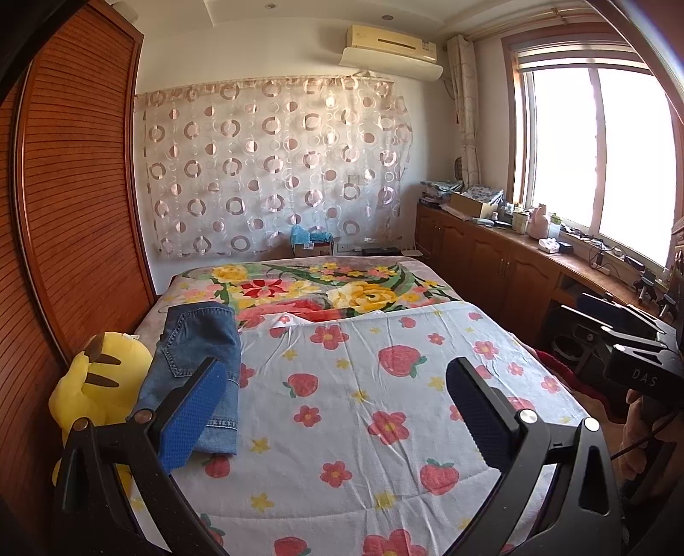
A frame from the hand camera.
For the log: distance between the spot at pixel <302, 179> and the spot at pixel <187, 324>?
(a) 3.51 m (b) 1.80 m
(b)
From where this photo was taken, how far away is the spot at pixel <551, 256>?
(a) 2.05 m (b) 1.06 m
(b)
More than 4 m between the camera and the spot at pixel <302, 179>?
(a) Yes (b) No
(b)
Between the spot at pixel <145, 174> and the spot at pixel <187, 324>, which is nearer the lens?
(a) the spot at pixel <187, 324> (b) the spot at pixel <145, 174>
(a)
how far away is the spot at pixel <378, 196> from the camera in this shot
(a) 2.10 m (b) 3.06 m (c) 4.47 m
(a)
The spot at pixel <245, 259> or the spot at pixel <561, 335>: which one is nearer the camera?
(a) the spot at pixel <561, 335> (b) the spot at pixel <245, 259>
(a)
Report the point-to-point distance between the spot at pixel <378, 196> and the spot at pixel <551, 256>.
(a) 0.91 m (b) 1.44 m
(b)
